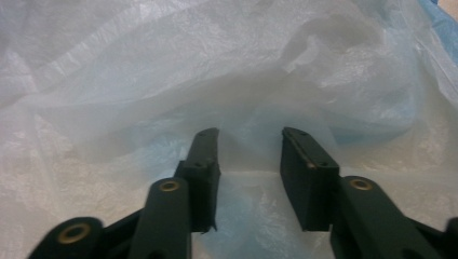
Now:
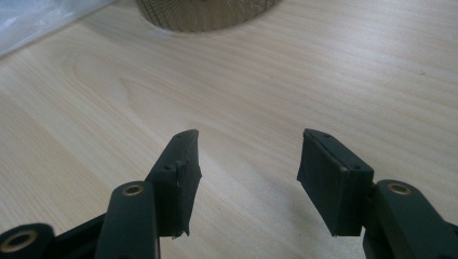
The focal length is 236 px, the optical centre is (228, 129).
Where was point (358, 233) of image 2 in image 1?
on the gripper
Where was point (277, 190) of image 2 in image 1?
hidden
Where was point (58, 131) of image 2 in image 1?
[74, 100]
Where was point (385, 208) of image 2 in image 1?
on the gripper
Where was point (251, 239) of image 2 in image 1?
out of view
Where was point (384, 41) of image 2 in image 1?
out of view
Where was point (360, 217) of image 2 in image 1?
on the gripper
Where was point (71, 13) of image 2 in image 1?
out of view
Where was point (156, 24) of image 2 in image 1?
out of view
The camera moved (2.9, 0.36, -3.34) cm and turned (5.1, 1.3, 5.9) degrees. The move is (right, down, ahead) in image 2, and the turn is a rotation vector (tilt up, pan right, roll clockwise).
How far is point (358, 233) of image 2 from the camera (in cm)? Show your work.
In image 1: it moves with the camera, so can't triangulate
Depth by eye ~ 7.4 cm
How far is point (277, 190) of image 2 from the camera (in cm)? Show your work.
In image 1: hidden, so can't triangulate
Depth by eye ~ 13.3 cm
